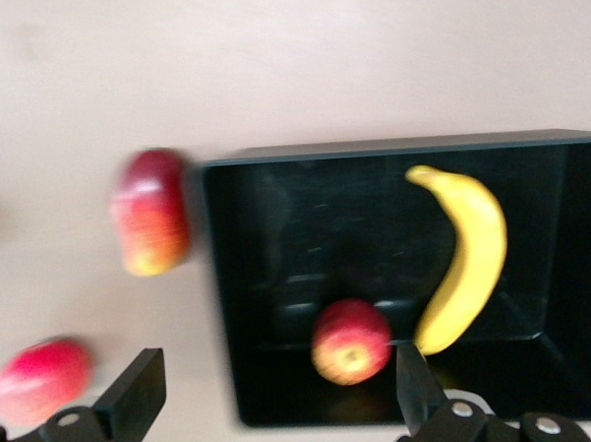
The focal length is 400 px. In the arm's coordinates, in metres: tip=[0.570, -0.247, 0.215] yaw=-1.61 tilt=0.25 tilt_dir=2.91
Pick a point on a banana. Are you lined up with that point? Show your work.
Banana: at (473, 209)
Going straight down, the gripper lands at: (307, 197)
Offset right in the picture ≈ 0.138 m
Offset up in the picture ≈ 0.002 m
Picture right, in the arm's axes = (cos(yaw), sin(yaw)) = (cos(-1.61), sin(-1.61)) = (-0.039, -0.999)
Picture up, in the arm's axes = (-sin(yaw), cos(yaw)) = (0.999, -0.039)
Move = offset right × picture right + offset up × picture up = 0.138 × (-0.039, -0.999) + 0.002 × (0.999, -0.039) = (-0.003, -0.138) m
Target = tip + move = (0.570, -0.247) + (-0.003, -0.138) = (0.567, -0.385) m
Length of the move = √((-0.003)² + (-0.138)²) = 0.138 m
Lined up (within 0.02 m)? 0.138 ≥ 0.02, so no
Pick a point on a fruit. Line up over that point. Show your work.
Fruit: at (351, 350)
Going straight down, the gripper lands at: (307, 197)
Offset right in the picture ≈ 0.040 m
Offset up in the picture ≈ -0.130 m
Picture right, in the arm's axes = (cos(yaw), sin(yaw)) = (cos(-1.61), sin(-1.61)) = (-0.039, -0.999)
Picture up, in the arm's axes = (-sin(yaw), cos(yaw)) = (0.999, -0.039)
Move = offset right × picture right + offset up × picture up = 0.040 × (-0.039, -0.999) + (-0.130) × (0.999, -0.039) = (-0.131, -0.035) m
Target = tip + move = (0.570, -0.247) + (-0.131, -0.035) = (0.439, -0.282) m
Length of the move = √((-0.131)² + (-0.035)²) = 0.136 m
Already lined up (within 0.02 m)? 0.136 ≥ 0.02, so no
